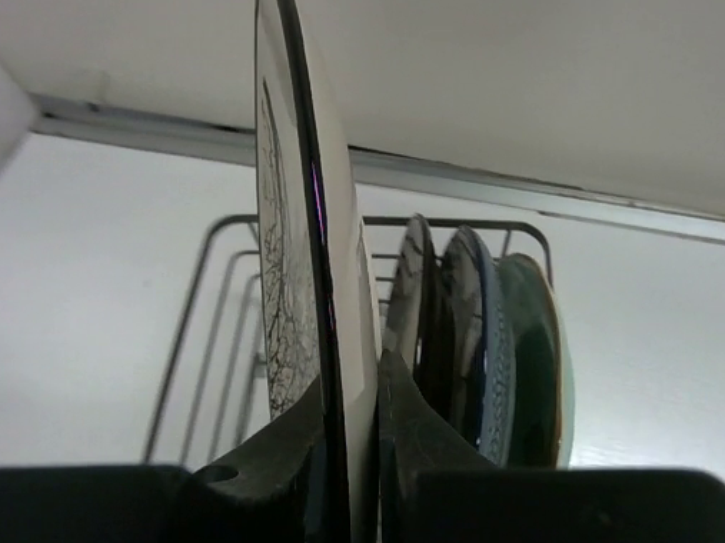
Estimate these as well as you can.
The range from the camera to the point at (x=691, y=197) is 21 in.
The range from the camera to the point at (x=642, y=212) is 21 in.
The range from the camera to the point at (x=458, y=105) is 20 in.
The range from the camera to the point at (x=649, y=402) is 17 in.
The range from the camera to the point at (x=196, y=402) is 19 in.
